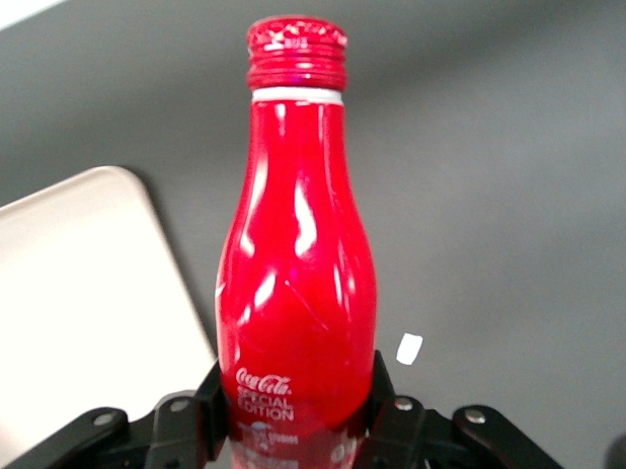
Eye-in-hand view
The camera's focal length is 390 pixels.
Operator: Which has the larger depth value, the surface at <353, 267> or the surface at <608, 414>? Tell me briefly.
Robot: The surface at <608, 414>, by depth.
Operator: depth from camera for the surface at <475, 365>
In inches, please. Tell me briefly.
Robot: 14.8 inches or so.
Operator: Estimate how far the surface at <166, 359> lies from the surface at <475, 365> in the physical scene. In inches, please. Tell me briefly.
Robot: About 12.1 inches, straight-line.
Operator: How far into the scene is the surface at <409, 144>, counting from the camera in inches? Answer in a sentence.
Robot: I'd say 14.4 inches.
Operator: How distant is the surface at <353, 267> from the surface at <209, 131> in inches? Tell me briefly.
Robot: About 12.2 inches.
Operator: Depth estimate for the surface at <166, 359>, please. In inches, please. Tell me briefly.
Robot: Around 15.6 inches.
Operator: The surface at <409, 144> from the surface at <490, 356>, distance in inches? Answer in a sentence.
Robot: I'd say 8.7 inches.
Operator: Depth reading at the surface at <209, 131> in inches? Answer in a sentence.
Robot: Its depth is about 14.9 inches.
